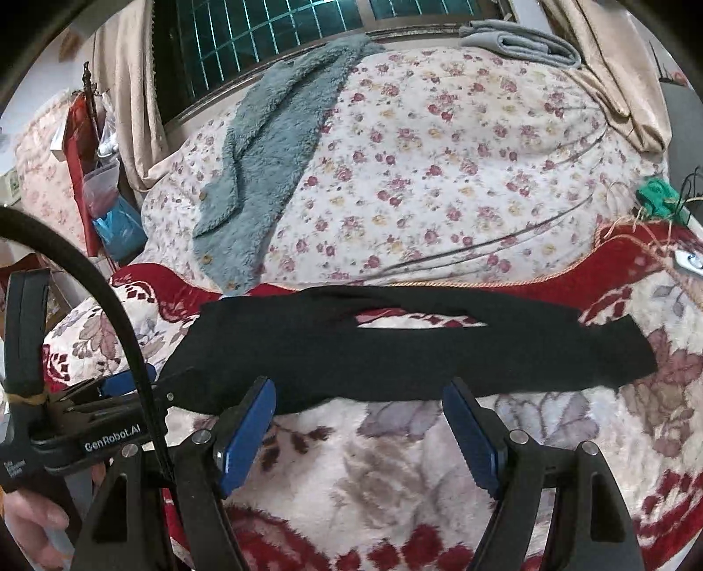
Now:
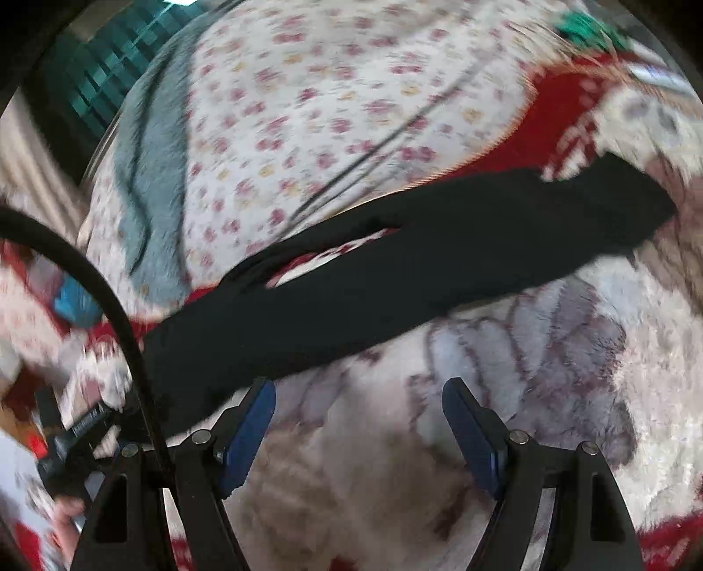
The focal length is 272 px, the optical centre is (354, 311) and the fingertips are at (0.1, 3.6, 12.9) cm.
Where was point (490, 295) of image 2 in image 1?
[532, 388]
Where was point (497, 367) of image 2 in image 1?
[531, 428]
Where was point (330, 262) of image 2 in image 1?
[427, 329]
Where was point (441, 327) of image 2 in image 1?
[503, 400]
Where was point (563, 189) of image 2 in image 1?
[586, 329]
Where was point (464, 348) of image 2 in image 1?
[513, 414]
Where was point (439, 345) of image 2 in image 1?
[501, 408]
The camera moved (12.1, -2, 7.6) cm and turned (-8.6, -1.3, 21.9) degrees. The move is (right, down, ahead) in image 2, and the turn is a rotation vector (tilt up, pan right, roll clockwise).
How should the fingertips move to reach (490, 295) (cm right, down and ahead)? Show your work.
In image 1: (532, 388)
Lens distortion: too large to triangulate
Depth: about 16.3 cm
Right of the camera: about 9.0 cm
Down from the camera: about -1.1 cm
Offset = (right, down, depth) - fingertips = (9.0, -1.1, 16.3) - (0.1, 3.6, 12.9) = (8.9, -4.7, 3.4) cm
Would the fingertips close on that exact spot? no
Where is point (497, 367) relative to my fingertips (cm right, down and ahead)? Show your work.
In image 1: (531, 428)
Lens distortion: too large to triangulate
Depth: about 13.2 cm
Right of the camera: about 7.9 cm
Down from the camera: about 3.1 cm
Offset = (right, down, depth) - fingertips = (7.9, 3.1, 13.2) - (0.1, 3.6, 12.9) = (7.8, -0.5, 0.3) cm
Would the fingertips close on that exact spot? no
